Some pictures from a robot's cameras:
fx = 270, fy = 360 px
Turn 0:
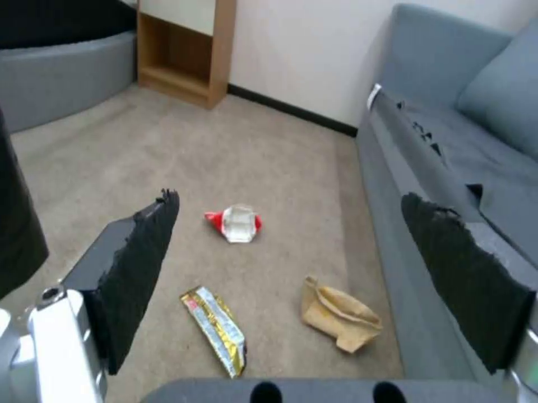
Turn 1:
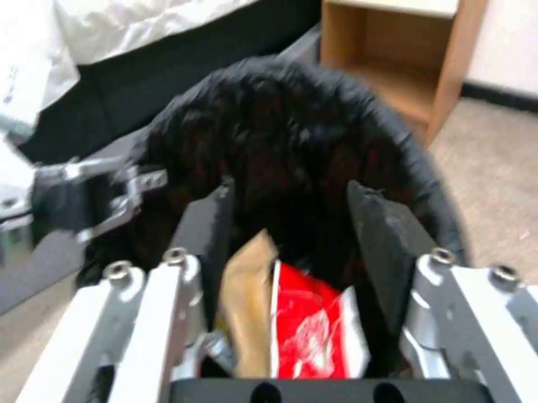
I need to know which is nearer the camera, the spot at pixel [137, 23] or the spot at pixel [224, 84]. spot at pixel [224, 84]
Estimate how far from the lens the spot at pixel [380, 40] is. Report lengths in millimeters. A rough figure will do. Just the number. 1071
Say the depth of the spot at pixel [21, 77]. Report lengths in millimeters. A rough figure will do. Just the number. 188
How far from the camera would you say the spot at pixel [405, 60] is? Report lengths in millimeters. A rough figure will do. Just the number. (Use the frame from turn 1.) 1035
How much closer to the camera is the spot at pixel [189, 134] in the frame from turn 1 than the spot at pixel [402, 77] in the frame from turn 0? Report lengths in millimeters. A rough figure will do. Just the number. 1092
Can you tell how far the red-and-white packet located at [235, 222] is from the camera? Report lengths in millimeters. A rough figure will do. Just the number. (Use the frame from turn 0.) 760
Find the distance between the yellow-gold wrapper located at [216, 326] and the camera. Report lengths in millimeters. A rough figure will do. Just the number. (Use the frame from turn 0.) 542
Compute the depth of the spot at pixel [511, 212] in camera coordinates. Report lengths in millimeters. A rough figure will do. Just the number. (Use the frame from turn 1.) 635
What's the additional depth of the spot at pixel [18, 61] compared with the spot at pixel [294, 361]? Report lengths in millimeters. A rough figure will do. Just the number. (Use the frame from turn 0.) 276
